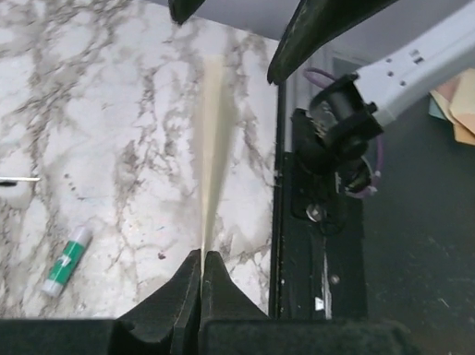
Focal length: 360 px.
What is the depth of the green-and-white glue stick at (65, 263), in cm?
38.3
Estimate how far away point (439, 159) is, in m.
0.640
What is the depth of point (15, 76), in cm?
49.4
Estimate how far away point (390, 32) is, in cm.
67.4
